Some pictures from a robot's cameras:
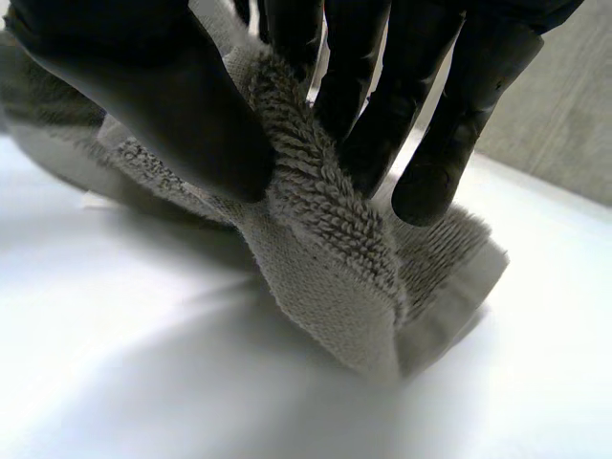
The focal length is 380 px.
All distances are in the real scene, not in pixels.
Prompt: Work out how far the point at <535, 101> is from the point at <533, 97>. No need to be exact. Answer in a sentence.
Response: The distance of the point at <535, 101> from the point at <533, 97> is about 0.01 meters.

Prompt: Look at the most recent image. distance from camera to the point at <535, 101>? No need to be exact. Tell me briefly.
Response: The depth of the point at <535, 101> is 0.64 meters.

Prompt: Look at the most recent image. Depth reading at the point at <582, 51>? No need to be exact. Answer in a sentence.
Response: In camera coordinates, the point at <582, 51> has a depth of 0.59 meters.

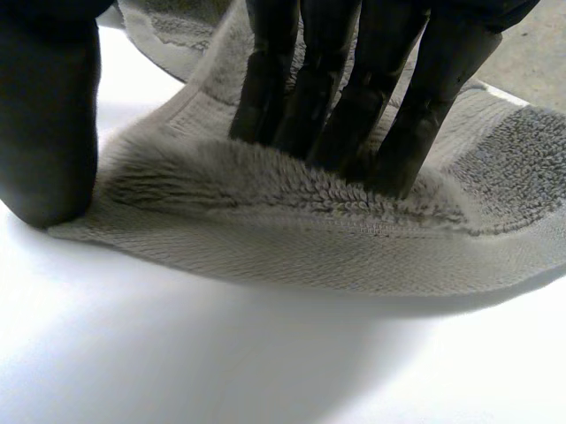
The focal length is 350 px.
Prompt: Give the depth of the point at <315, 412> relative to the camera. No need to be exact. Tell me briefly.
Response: The depth of the point at <315, 412> is 0.10 meters.

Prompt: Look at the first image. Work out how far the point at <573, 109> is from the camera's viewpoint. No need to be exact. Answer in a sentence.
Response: The point at <573, 109> appears at a camera distance of 0.61 meters.

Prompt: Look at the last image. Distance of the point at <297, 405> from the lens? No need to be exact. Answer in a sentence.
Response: From the lens, the point at <297, 405> is about 0.10 meters away.

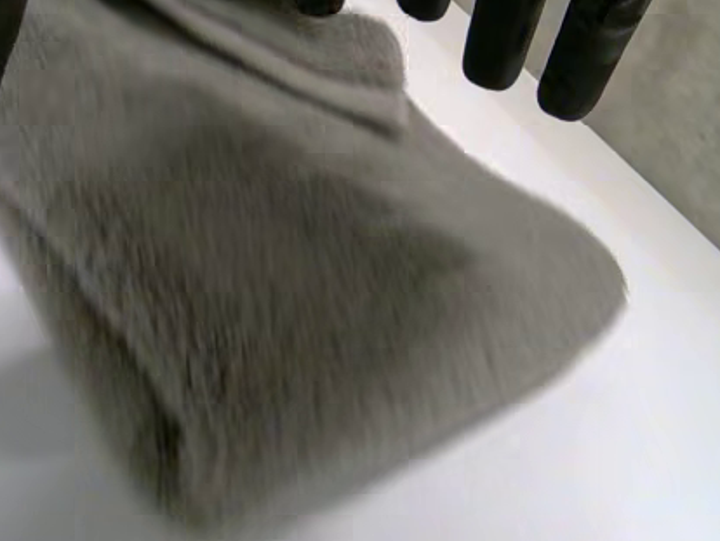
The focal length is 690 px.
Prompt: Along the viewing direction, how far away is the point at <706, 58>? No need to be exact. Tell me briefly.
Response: The point at <706, 58> is at a depth of 0.59 meters.

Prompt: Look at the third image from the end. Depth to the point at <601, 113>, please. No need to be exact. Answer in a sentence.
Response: The estimated depth of the point at <601, 113> from the camera is 0.58 meters.

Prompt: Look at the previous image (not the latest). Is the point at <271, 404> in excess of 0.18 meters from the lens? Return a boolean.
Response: false

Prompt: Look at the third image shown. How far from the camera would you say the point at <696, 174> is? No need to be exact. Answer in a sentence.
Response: By my estimate, the point at <696, 174> is 0.61 meters from the camera.

